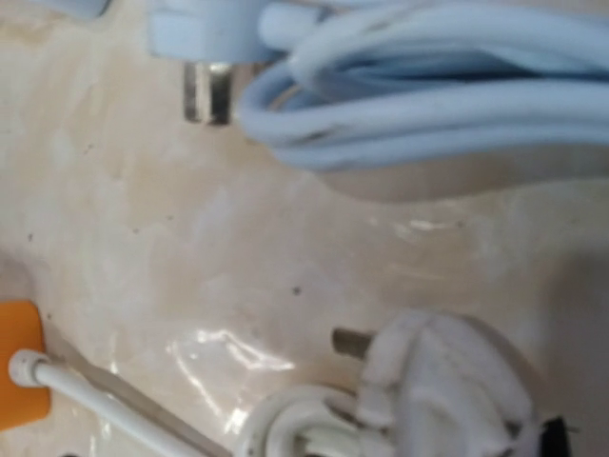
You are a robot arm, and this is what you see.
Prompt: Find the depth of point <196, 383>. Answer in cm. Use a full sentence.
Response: Along the camera's viewing axis, point <196, 383> is 14.3 cm out.

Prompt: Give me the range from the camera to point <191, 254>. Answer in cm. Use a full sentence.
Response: In camera coordinates, point <191, 254> has a depth of 14.4 cm.

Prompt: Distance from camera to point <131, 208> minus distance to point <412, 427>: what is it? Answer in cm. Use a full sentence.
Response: Behind point <412, 427>, at a greater camera distance, sits point <131, 208>, by 5.9 cm.

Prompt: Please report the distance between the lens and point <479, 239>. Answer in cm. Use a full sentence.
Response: The range from the camera to point <479, 239> is 10.9 cm.

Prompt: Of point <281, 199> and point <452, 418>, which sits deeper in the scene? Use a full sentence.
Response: Of point <281, 199> and point <452, 418>, the more distant from the viewpoint is point <281, 199>.

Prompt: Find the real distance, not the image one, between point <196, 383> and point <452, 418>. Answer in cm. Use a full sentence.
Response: The 3D distance between point <196, 383> and point <452, 418> comes to 8.0 cm.

